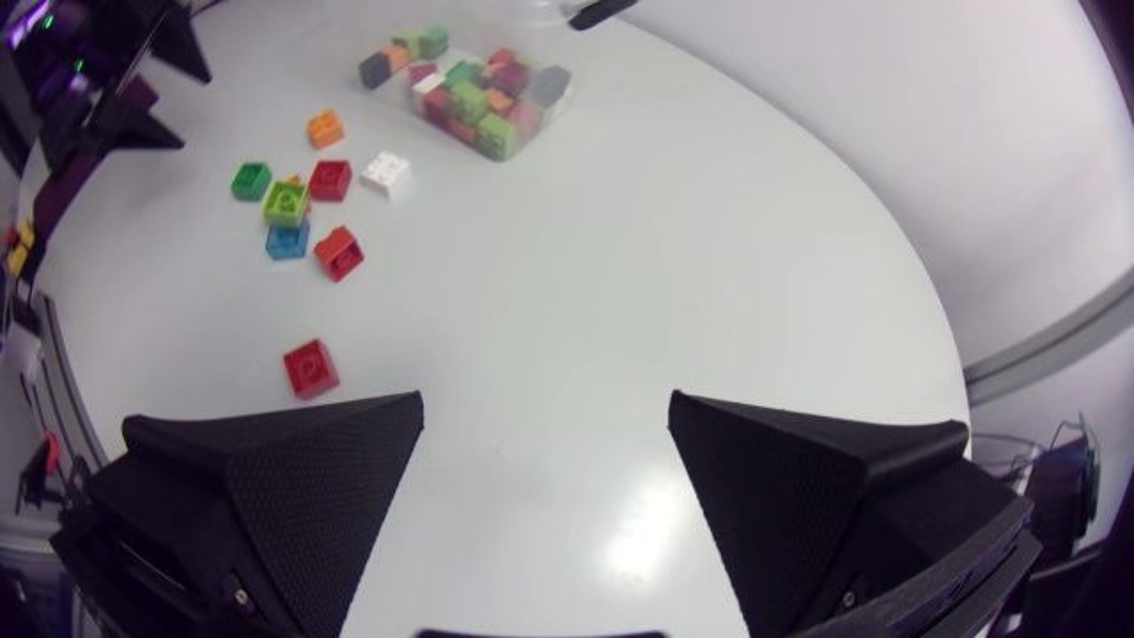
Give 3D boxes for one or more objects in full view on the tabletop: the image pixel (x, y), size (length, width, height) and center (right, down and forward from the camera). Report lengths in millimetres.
blue toy brick: [284, 243], [37, 28, 21], [-228, -59, 271] mm

